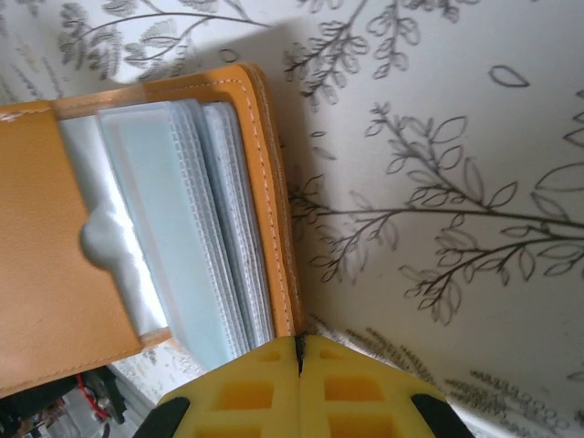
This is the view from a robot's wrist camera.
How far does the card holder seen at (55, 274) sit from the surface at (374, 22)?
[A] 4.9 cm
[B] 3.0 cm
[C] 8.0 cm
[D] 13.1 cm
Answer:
D
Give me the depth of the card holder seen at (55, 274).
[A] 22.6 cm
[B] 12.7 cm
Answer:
B
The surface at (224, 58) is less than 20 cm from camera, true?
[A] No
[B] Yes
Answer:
B
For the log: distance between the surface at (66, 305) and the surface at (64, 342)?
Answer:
2.0 cm.
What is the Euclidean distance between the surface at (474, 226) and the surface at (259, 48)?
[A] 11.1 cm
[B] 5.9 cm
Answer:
B
